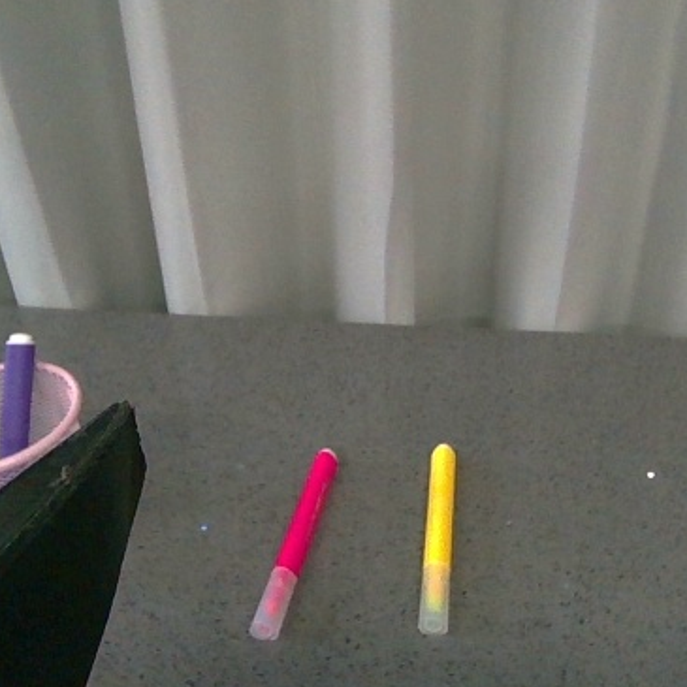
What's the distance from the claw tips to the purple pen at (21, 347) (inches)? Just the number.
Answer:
13.5
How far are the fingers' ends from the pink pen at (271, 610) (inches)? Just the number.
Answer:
13.5
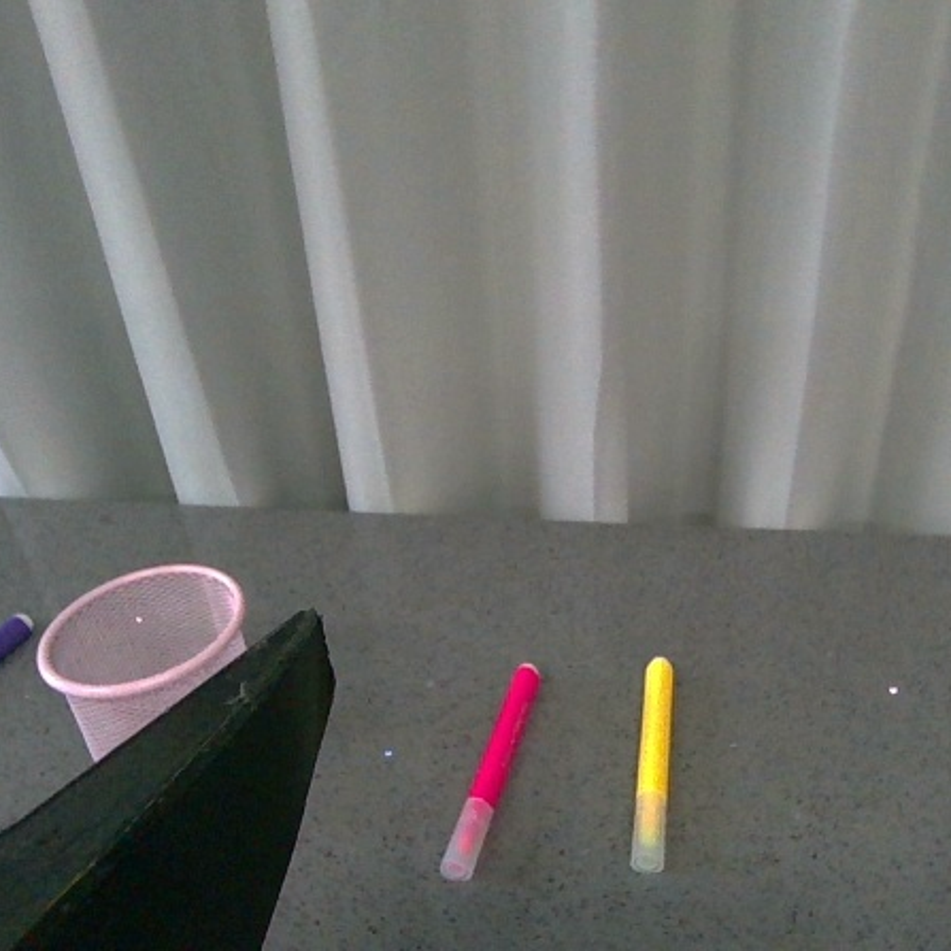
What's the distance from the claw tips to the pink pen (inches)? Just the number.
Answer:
13.6
